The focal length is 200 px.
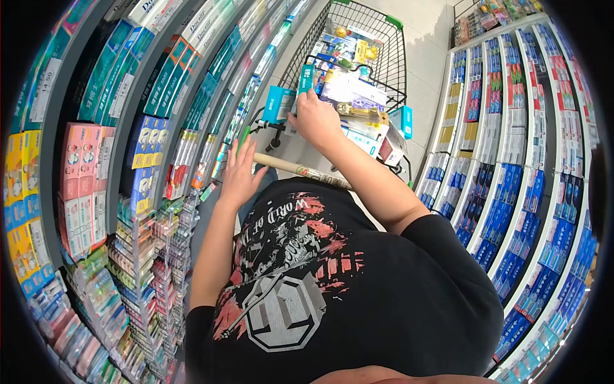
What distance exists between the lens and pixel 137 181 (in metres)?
0.441

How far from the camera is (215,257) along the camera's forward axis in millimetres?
359

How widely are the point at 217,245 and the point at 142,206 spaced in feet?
1.254

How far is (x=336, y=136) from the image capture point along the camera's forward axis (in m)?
0.354

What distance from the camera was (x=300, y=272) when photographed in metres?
0.243

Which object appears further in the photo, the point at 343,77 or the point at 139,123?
the point at 343,77

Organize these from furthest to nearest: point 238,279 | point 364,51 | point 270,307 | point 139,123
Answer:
point 364,51, point 139,123, point 238,279, point 270,307

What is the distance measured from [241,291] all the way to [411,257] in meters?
0.231

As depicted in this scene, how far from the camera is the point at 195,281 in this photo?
333 millimetres

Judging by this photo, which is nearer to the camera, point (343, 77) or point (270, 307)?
point (270, 307)

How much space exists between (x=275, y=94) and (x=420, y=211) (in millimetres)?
476

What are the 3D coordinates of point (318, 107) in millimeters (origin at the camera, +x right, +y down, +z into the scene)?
(23, -165, 356)

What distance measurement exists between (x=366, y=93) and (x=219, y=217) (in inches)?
20.89

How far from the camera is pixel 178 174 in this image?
0.701 metres

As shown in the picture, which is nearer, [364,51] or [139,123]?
[139,123]

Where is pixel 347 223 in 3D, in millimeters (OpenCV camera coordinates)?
(70, 52, 330)

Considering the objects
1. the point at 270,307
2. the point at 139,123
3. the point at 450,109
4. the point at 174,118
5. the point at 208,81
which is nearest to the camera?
the point at 270,307

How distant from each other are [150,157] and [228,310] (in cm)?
53.2

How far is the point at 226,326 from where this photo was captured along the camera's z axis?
0.198 meters

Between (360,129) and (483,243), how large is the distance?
3.288ft

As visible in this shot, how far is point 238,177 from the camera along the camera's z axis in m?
0.450

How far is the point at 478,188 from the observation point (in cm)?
91.5

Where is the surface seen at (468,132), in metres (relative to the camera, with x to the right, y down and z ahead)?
(1.242, -0.464, 1.067)
